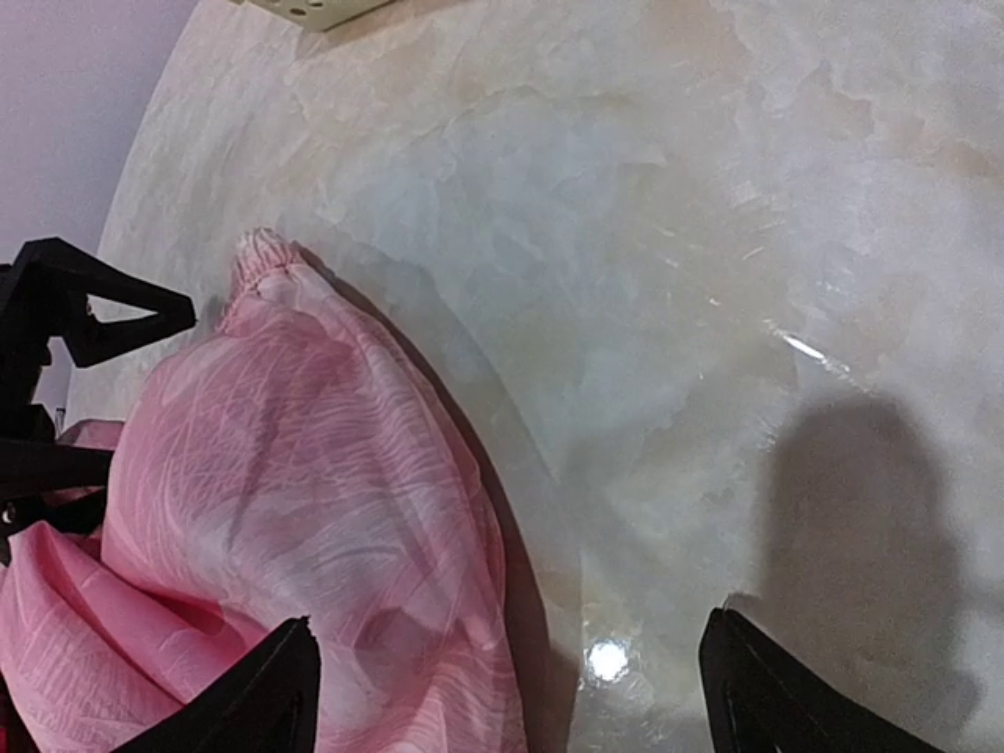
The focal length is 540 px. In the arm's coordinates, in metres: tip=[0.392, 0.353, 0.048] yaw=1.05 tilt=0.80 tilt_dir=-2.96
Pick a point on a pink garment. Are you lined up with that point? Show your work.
Pink garment: at (294, 474)
Where the gripper would land if it went straight down: (597, 601)
Offset right in the picture ≈ -0.057 m
Offset up in the picture ≈ 0.034 m
Picture right, in the arm's axes = (cos(yaw), sin(yaw)) = (cos(1.05), sin(1.05)) = (0.498, 0.867)
Picture up, in the arm's axes = (-sin(yaw), cos(yaw)) = (-0.867, 0.498)
Move = offset right * picture right + offset up * picture up = -0.057 * (0.498, 0.867) + 0.034 * (-0.867, 0.498) = (-0.058, -0.032) m
Goal = tip + move = (0.392, 0.353) + (-0.058, -0.032) = (0.334, 0.321) m
Distance to move = sqrt((-0.058)^2 + (-0.032)^2) = 0.066 m
Lined up (within 0.02 m)? 0.066 >= 0.02, so no
